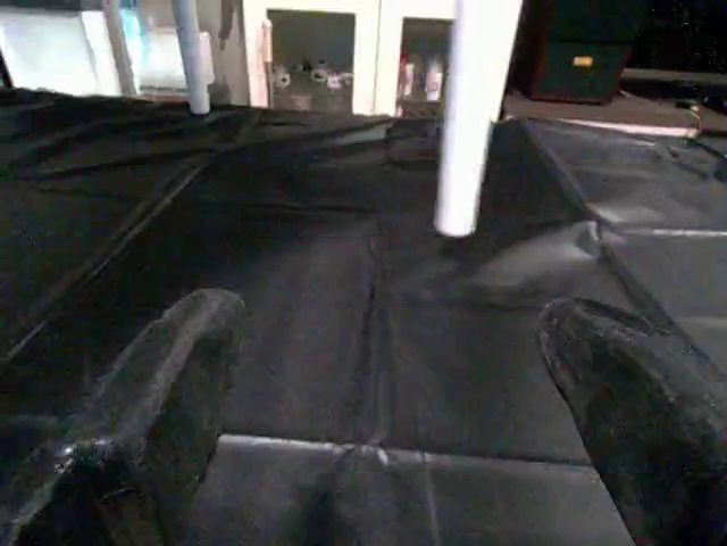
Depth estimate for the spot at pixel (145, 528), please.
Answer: 0.06m.
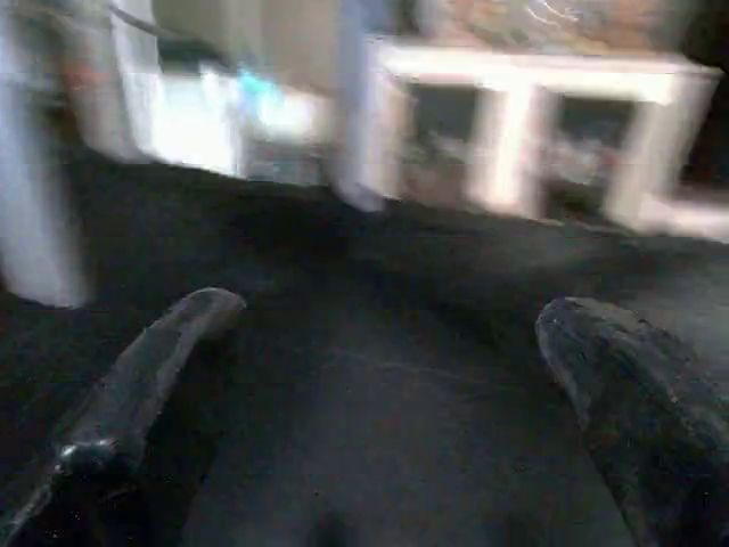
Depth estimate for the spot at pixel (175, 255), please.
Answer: 0.46m.
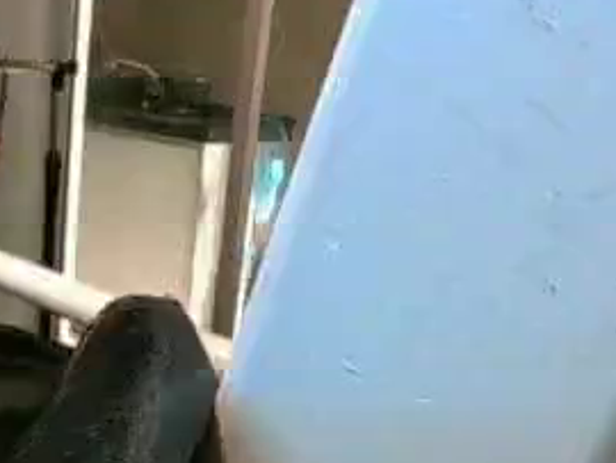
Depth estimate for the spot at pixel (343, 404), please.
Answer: 0.09m.
